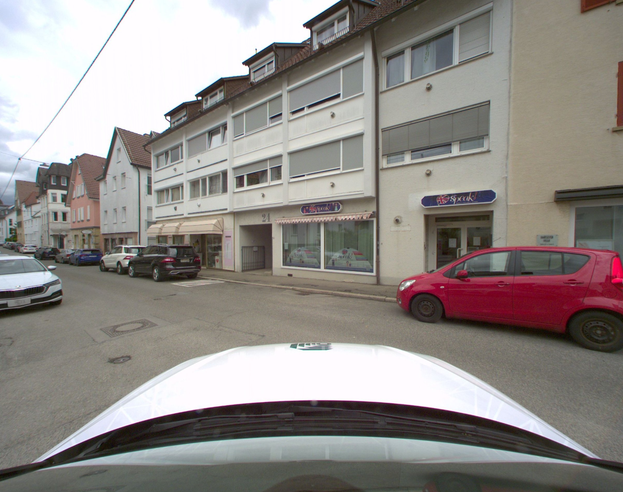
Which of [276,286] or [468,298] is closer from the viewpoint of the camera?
[468,298]

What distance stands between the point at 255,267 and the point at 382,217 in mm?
8597

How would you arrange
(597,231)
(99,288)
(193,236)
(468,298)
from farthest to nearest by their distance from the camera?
(193,236), (99,288), (597,231), (468,298)

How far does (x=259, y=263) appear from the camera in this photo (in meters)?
15.5

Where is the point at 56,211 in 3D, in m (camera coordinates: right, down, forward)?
(-44.17, -5.84, 42.87)

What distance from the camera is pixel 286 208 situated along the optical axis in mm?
12101

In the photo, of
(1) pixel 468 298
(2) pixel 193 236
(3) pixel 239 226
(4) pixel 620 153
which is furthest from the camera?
(2) pixel 193 236

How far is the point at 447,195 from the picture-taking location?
807 cm

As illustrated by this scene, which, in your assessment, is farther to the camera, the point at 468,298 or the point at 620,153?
the point at 620,153

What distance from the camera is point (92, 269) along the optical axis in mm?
18037

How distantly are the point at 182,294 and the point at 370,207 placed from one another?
24.3 feet

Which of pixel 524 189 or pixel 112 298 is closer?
pixel 524 189

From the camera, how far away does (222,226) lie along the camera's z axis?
1482 centimetres

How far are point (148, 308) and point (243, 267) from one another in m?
7.76

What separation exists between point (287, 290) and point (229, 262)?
6.36m

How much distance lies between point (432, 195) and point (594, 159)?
3.65 metres

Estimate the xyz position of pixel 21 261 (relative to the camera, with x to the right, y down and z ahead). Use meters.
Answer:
(-8.73, 0.46, 7.43)

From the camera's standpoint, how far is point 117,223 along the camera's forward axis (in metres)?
24.8

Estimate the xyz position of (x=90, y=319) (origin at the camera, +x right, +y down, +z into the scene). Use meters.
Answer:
(-5.12, 1.67, 5.75)

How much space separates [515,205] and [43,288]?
1304 cm

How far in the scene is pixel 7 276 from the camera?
6.54m

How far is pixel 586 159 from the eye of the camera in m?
6.45

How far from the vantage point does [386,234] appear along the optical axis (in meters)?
9.38
